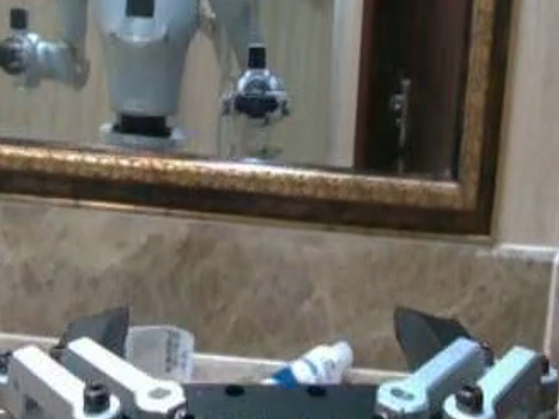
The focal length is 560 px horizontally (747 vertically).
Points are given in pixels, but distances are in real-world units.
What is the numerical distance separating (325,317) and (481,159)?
22.3cm

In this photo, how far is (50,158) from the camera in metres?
0.62

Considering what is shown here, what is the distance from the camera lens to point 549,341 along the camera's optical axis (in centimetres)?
68.9

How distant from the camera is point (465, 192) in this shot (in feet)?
2.12

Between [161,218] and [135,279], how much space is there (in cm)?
6.4

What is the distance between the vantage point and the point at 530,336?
689 millimetres

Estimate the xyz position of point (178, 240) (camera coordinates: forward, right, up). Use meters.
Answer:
(0.654, -0.120, -0.026)

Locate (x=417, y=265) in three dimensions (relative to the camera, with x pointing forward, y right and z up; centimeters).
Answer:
(67.2, 15.9, -4.8)

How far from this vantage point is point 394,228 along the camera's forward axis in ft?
2.20

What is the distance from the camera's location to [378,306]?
676mm

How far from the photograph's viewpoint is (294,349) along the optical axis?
0.68 metres

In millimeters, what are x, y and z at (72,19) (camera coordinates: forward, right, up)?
(1400, -548, 375)

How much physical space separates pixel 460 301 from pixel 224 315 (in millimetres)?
277

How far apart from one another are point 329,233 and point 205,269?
5.82 inches

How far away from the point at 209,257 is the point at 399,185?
22.7 centimetres

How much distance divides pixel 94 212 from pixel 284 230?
224 mm

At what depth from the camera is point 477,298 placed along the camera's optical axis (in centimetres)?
68.0

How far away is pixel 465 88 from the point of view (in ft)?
2.05
